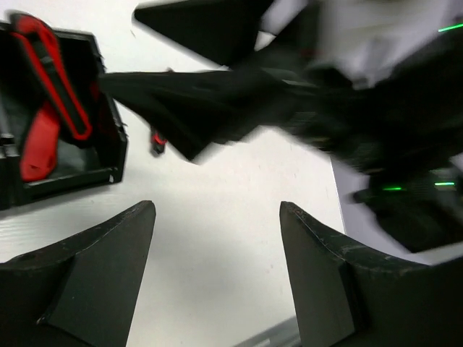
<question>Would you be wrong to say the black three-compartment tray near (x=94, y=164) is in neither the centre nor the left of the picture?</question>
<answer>Yes.</answer>
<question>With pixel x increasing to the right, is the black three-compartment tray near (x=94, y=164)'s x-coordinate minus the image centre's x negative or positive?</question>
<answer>Negative.</answer>
